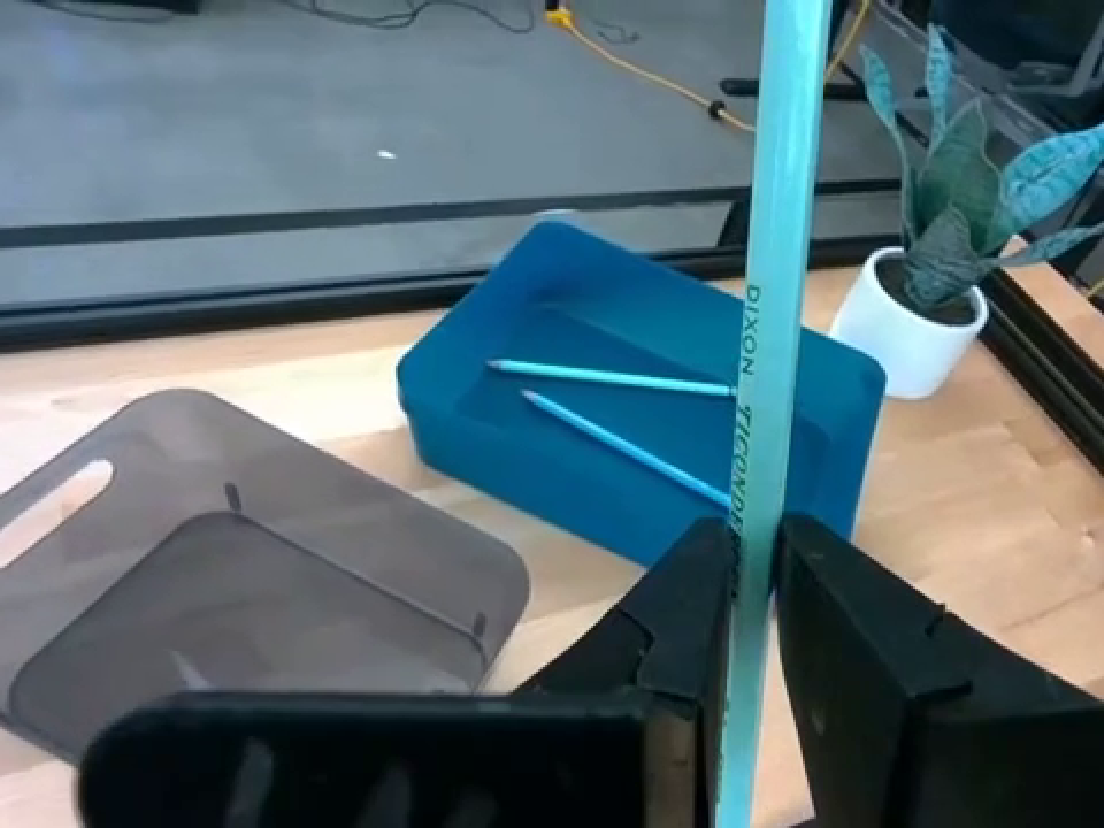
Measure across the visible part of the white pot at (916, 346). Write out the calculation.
Physical span: about 9.5 cm
Edge pixels: (847, 295), (960, 357)
Apparent span = sqrt((960 - 847)^2 + (357 - 295)^2) = 129 px
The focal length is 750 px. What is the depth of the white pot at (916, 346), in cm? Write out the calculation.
Distance from the camera = focal length * physical span / apparent span = 750 * 9.5 / 129 = 55.2 cm
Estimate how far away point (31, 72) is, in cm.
205.1
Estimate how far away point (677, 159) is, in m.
2.583
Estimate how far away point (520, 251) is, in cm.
49.3
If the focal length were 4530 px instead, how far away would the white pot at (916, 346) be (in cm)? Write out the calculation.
Distance from the camera = focal length * physical span / apparent span = 4530 * 9.5 / 129 = 333.6 cm
